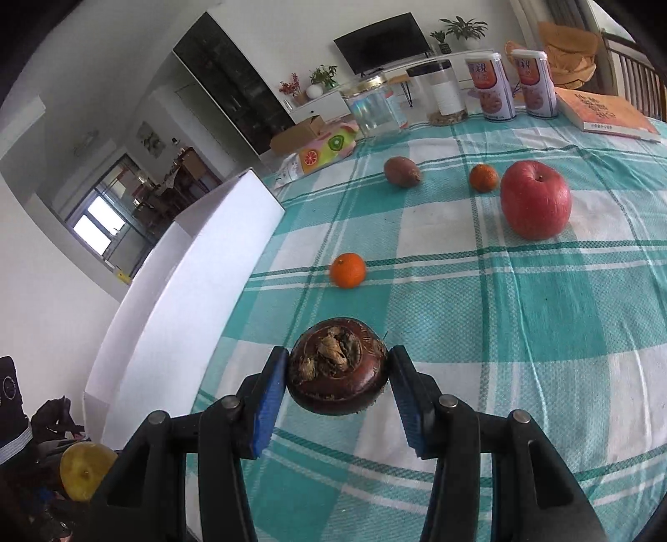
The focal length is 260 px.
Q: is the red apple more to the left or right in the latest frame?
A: right
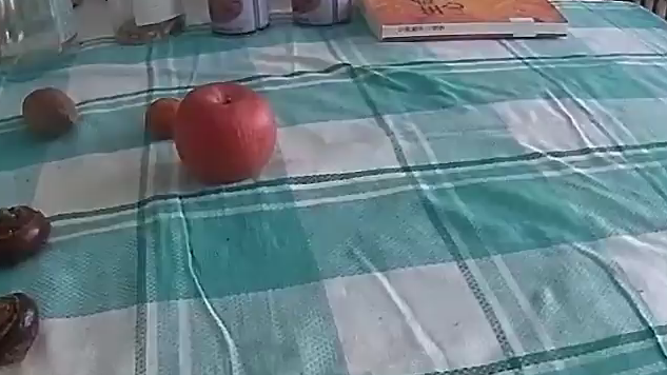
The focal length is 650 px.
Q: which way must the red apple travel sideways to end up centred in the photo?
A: right
